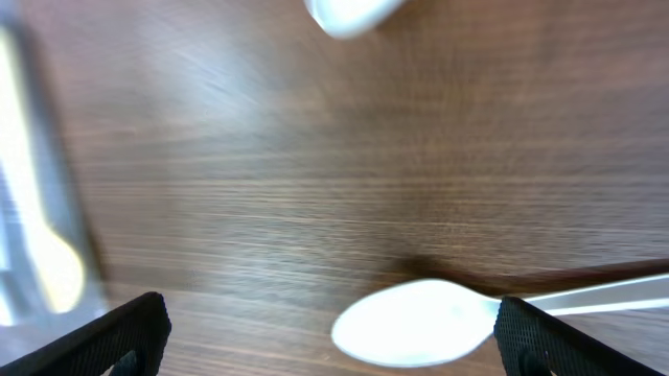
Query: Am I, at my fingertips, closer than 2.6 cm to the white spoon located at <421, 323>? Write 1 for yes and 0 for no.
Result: 0
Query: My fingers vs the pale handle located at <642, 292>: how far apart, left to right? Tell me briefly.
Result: It comes to 10.7 cm right.
